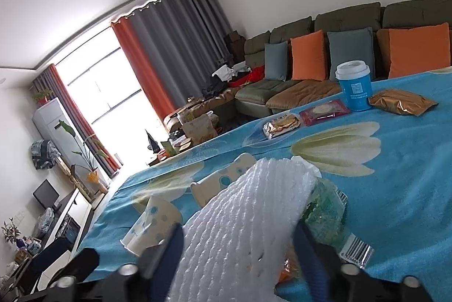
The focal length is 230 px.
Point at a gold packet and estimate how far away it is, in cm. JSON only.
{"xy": [282, 124], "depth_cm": 38.0}
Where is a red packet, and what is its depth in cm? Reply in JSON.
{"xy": [331, 109], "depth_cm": 36.0}
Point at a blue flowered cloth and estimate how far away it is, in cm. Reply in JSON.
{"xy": [392, 162], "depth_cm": 20.6}
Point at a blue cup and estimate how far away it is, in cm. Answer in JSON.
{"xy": [352, 75], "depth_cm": 30.0}
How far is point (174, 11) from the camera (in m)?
3.059
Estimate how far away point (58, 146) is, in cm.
265.7
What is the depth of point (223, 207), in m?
0.134
